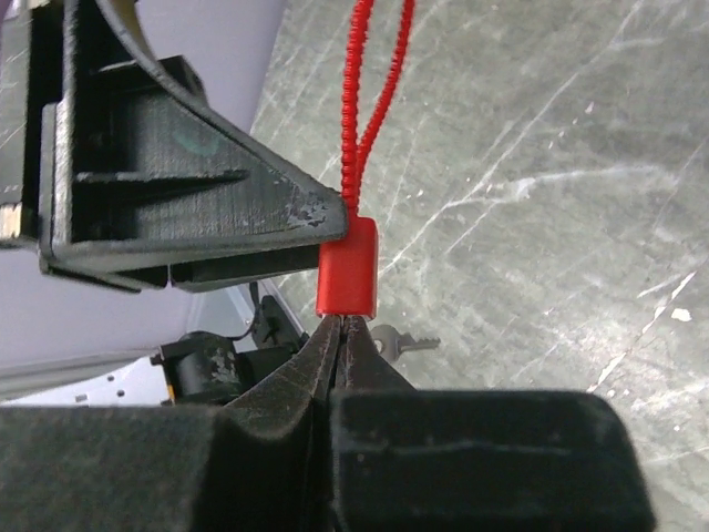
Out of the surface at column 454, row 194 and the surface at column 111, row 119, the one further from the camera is the surface at column 454, row 194.
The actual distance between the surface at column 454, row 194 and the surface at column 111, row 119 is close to 0.260 m.
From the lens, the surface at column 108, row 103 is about 0.159 m away.
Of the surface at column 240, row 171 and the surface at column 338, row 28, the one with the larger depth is the surface at column 338, row 28.
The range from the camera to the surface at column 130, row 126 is 0.158 m.
